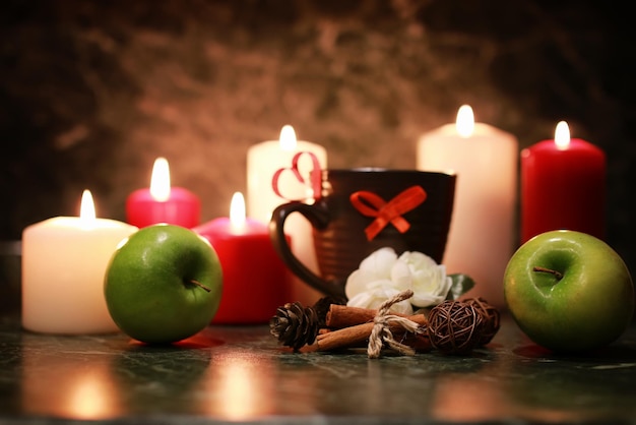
| the red pillar candle @ (246,267) observed depth | 88.0 centimeters |
| the green apple @ (569,291) depth value | 74.4 centimeters |
| camera range to the cinnamon stick @ (355,335) | 75.9 centimeters |
| true distance the green apple @ (569,291) to the cinnamon stick @ (355,335) | 12.9 centimeters |
